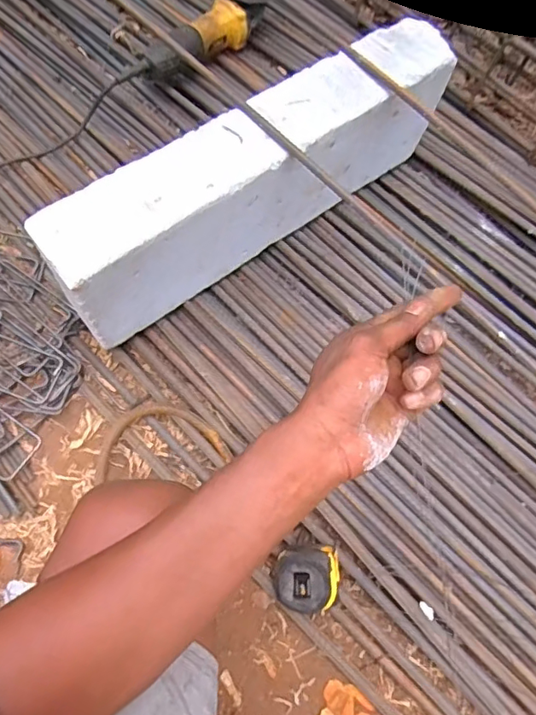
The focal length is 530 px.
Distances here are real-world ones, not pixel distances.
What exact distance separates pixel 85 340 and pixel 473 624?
0.643 m

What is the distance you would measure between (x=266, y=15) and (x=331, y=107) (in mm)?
498

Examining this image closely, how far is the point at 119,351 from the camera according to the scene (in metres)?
0.777

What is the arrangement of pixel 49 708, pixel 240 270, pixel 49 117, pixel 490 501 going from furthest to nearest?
pixel 49 117 → pixel 240 270 → pixel 490 501 → pixel 49 708

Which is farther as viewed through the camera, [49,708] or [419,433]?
[419,433]

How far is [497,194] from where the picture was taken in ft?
3.091

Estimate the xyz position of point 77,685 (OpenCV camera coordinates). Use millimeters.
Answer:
(-109, 187, 304)

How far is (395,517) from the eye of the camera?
699 mm

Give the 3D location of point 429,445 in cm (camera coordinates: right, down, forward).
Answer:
(22.5, 12.3, 74.2)

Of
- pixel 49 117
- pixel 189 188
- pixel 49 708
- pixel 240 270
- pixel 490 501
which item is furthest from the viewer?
pixel 49 117

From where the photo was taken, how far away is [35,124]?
906 millimetres

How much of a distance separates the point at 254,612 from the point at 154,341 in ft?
1.278

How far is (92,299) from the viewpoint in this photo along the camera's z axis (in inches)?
23.91

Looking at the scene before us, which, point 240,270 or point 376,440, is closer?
point 376,440

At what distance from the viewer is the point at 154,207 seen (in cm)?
60.7

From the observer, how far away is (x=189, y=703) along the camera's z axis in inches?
15.11

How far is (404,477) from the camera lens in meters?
0.722

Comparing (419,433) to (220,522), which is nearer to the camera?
(220,522)

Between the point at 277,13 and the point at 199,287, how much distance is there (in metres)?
0.639

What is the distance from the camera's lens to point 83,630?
309mm

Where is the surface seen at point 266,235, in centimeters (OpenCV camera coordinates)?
(-0.2, -17.9, 77.9)

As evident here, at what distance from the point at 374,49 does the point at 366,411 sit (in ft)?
1.980

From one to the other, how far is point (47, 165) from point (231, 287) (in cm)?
38.4
